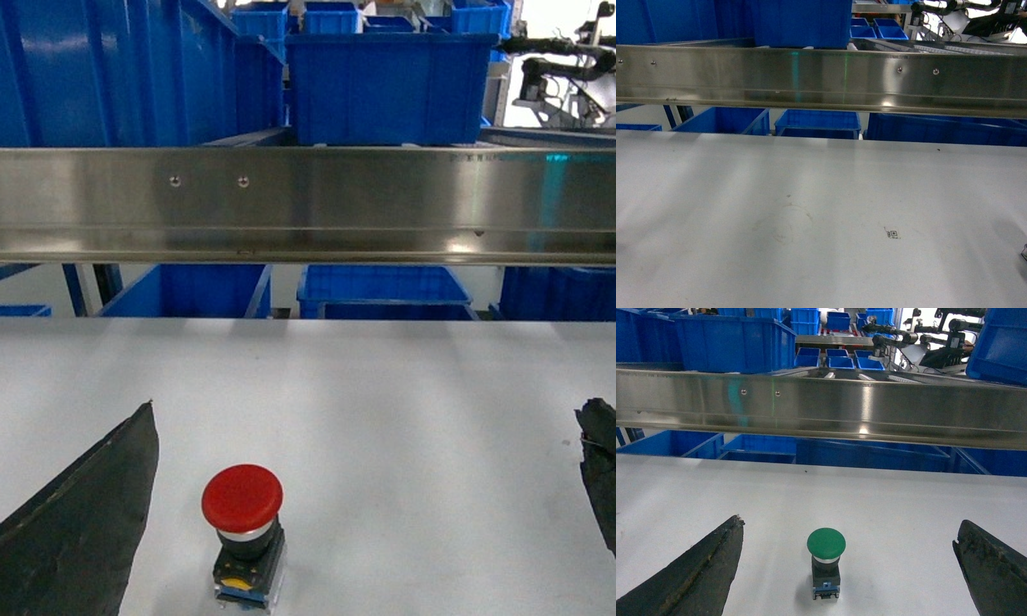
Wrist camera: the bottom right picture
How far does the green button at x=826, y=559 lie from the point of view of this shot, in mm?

238 millimetres

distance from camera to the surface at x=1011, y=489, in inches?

18.8 inches

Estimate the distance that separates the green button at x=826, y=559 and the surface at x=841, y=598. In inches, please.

2.9 inches

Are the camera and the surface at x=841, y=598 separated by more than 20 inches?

no

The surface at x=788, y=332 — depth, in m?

1.004 metres

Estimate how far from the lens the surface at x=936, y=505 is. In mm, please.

425 millimetres

